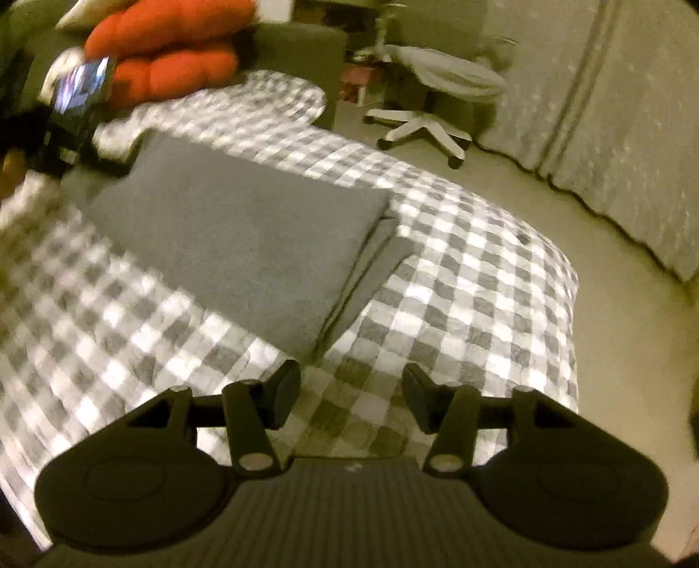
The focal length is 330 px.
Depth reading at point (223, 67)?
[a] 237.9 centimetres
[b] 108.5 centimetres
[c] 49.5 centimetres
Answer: c
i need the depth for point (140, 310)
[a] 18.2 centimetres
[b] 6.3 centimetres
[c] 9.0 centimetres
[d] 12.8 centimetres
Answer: a
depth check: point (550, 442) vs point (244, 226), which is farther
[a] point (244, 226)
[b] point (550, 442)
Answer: a
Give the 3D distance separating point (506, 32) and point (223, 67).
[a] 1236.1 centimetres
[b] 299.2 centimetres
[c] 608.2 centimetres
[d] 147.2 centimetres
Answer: d
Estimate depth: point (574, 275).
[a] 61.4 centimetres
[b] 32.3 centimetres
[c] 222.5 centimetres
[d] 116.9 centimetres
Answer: b
